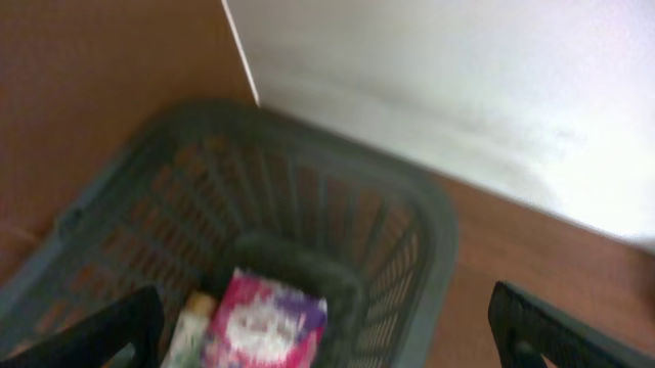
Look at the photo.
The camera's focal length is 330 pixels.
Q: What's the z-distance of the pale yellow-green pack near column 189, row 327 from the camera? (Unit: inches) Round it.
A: Around 16 inches
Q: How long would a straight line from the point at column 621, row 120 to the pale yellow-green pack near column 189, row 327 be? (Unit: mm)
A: Around 583 millimetres
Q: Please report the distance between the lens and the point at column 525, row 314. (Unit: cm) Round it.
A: Around 8 centimetres
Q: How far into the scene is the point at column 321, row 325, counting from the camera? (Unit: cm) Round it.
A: Around 42 centimetres
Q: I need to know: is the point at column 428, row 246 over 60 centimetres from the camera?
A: No
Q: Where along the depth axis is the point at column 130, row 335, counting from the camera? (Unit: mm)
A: Around 80 millimetres
